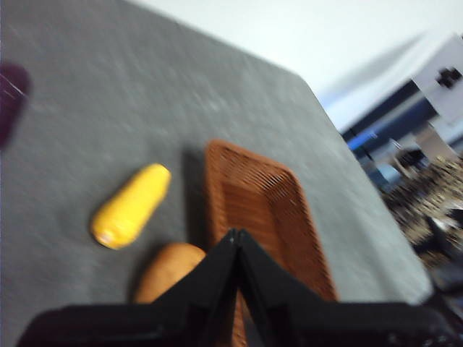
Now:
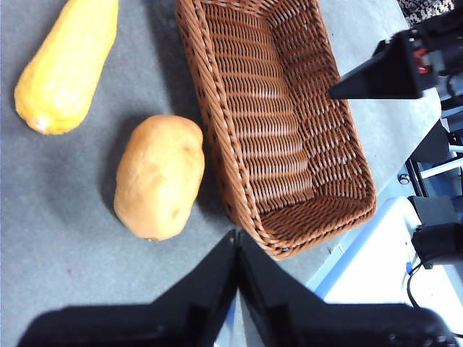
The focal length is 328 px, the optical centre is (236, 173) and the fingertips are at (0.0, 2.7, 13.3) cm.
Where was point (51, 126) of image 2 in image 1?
[110, 240]
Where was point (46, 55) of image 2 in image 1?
[118, 198]
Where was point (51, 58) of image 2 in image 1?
[121, 200]
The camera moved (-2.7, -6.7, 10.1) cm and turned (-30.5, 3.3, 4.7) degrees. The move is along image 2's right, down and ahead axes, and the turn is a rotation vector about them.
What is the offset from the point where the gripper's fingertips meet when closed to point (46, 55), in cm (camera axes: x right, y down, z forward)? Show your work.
Same point in image 1: (118, 198)
Lens distortion: small
With the camera's turn undone = (118, 198) rotated by (30.5, -3.3, -4.7) degrees = (77, 23)
Parallax in y = 23 - 55 = -32 px
Pixels from centre = 23 - 173 = -150 px
Depth = (focal length * move down - pixels from centre * move ahead) / parallax = (328 * (-6.7) - (-150) * 10.1) / (-32) = (-2197.6 - (-1515)) / (-32) = -682.6 / (-32) = 21.3 cm
Right of the camera = (x - centre x) * depth / focal length = (46 - 236) * 21.3 / 328 = -12.3 cm
Down from the camera = (y - centre y) * depth / focal length = (55 - 173) * 21.3 / 328 = -7.7 cm
Offset = (right, down, depth) - fingertips = (-12.3, -7.7, 21.3) - (0.0, 2.7, 13.3) = (-12.3, -10.4, 8.0) cm
Between the fingers? no
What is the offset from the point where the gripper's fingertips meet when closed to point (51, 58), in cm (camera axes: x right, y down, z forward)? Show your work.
Same point in image 1: (121, 200)
Lens distortion: small
With the camera's turn undone = (121, 200) rotated by (30.5, -3.3, -4.7) degrees = (81, 25)
Parallax in y = 25 - 58 = -33 px
Pixels from centre = 25 - 173 = -148 px
Depth = (focal length * move down - pixels from centre * move ahead) / parallax = (328 * (-6.7) - (-148) * 10.1) / (-33) = (-2197.6 - (-1494.8)) / (-33) = -702.8 / (-33) = 21.3 cm
Right of the camera = (x - centre x) * depth / focal length = (51 - 236) * 21.3 / 328 = -12.0 cm
Down from the camera = (y - centre y) * depth / focal length = (58 - 173) * 21.3 / 328 = -7.5 cm
Offset = (right, down, depth) - fingertips = (-12.0, -7.5, 21.3) - (0.0, 2.7, 13.3) = (-12.0, -10.2, 8.0) cm
Between the fingers? no
